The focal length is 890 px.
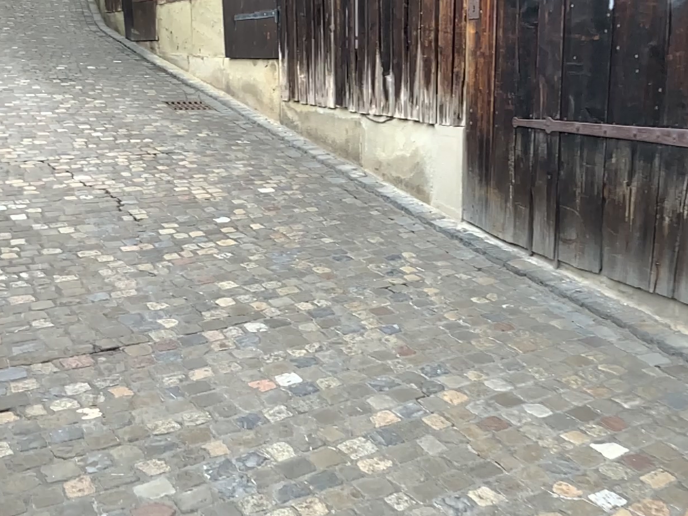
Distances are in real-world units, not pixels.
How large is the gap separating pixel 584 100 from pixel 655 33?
1.68 ft

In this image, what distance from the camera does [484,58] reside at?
464 centimetres

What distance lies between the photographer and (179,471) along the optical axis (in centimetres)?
258

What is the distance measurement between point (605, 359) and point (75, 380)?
195 cm

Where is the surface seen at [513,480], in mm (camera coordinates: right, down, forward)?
(492, 644, 2559)

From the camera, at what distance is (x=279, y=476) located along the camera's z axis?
2.56 metres

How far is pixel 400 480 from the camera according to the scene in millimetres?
2554

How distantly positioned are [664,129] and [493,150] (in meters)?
1.27

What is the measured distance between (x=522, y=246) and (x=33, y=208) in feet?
8.91

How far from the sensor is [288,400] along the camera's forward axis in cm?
300

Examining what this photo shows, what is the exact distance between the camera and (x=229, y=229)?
4888 mm

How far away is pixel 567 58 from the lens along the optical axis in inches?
159

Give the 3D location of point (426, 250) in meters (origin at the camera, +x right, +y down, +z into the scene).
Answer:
(0.43, -0.04, 4.67)

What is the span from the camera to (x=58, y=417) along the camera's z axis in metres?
2.87

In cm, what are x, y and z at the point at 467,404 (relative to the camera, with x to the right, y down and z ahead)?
(42, 50, 300)

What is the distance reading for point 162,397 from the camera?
302cm
